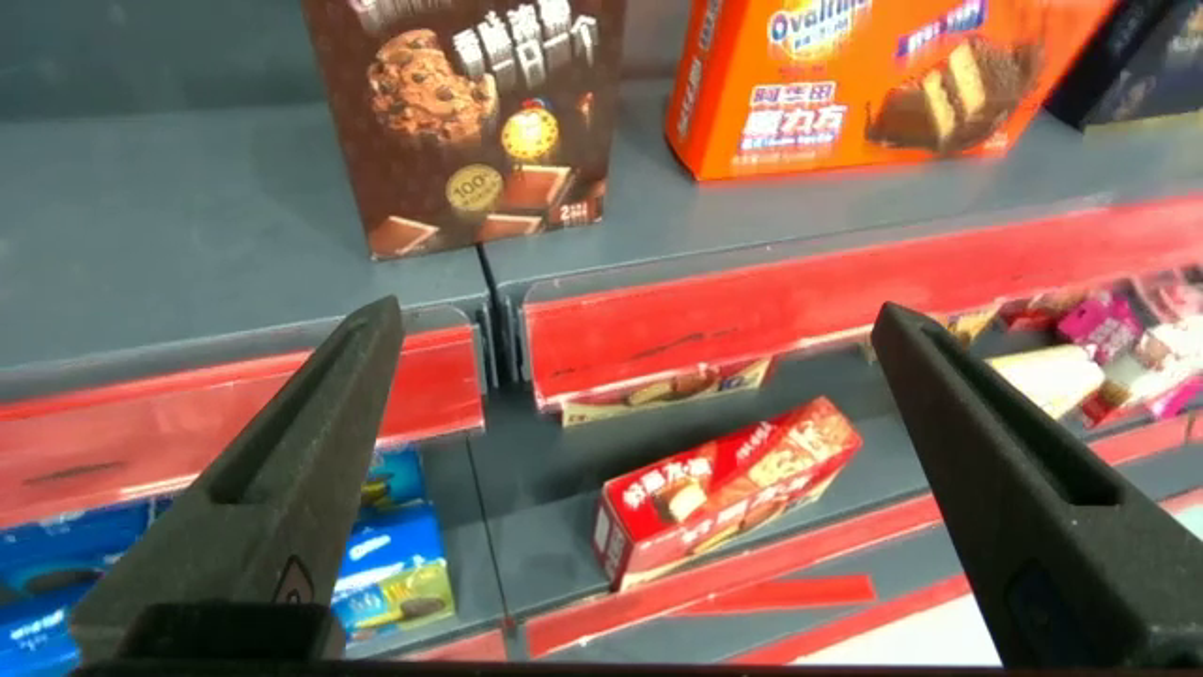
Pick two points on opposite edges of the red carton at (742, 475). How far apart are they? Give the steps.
Actual size ≈ 24.4 cm
Endpoints: (595, 546), (851, 423)
Apparent size = √((851 − 595)² + (546 − 423)²) = 284 px
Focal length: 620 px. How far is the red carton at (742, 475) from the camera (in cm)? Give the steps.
Distance = focal length × actual size ÷ apparent size = 620 × 24.4 ÷ 284 = 53.3 cm
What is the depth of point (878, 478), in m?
0.627
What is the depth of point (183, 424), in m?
0.192
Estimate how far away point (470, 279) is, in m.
0.219
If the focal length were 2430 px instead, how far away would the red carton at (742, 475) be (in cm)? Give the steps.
Distance = focal length × actual size ÷ apparent size = 2430 × 24.4 ÷ 284 = 208.8 cm
